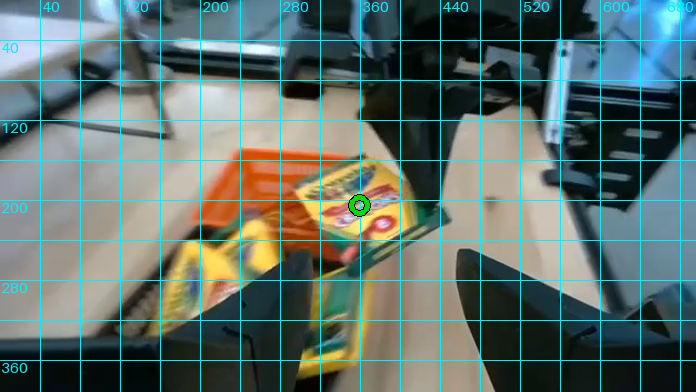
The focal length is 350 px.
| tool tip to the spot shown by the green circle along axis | 13 cm |
